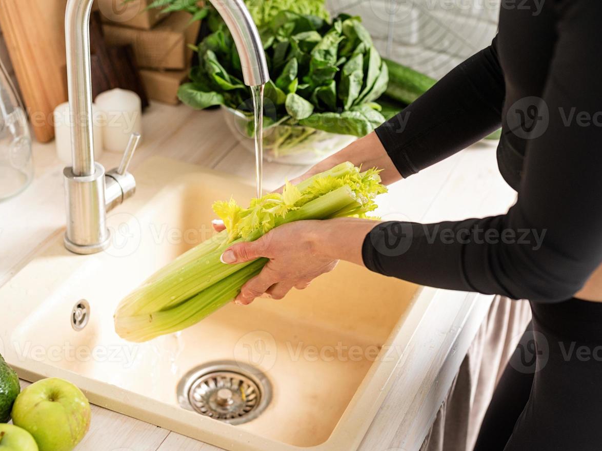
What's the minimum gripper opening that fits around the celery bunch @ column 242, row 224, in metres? 0.10 m
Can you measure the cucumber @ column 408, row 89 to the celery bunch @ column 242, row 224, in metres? 0.47 m
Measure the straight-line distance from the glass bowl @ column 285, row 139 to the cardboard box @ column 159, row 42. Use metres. 0.29 m
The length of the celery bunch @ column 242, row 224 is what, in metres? 0.36 m
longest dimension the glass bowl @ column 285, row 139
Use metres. 0.16 m
